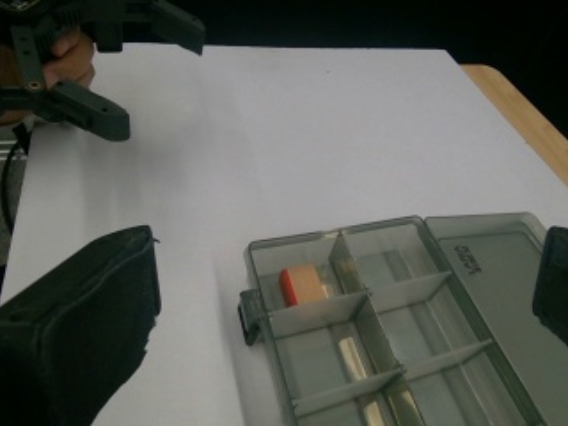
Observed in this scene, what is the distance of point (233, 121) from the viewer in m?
0.379

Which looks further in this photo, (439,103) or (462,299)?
(439,103)

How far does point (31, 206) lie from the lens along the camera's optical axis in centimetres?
29.0

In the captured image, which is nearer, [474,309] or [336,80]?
[474,309]

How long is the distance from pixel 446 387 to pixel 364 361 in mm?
55

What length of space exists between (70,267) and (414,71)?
507mm

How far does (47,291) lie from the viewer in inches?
2.40

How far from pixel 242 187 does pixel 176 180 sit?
5.4cm

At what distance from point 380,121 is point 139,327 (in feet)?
1.249

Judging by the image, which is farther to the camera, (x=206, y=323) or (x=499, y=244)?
(x=499, y=244)

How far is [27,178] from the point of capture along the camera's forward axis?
30.6cm

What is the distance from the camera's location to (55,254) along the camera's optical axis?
0.269 metres

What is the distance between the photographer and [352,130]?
15.59 inches

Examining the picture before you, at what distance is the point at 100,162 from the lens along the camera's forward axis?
0.325 metres

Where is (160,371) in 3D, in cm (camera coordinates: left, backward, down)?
(7.2, -23.1, 9.3)

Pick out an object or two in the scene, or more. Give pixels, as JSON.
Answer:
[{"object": "grey compartment box", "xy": [398, 354]}]

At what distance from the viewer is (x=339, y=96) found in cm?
43.0

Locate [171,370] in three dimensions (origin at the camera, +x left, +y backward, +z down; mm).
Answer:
(66, -232, 93)
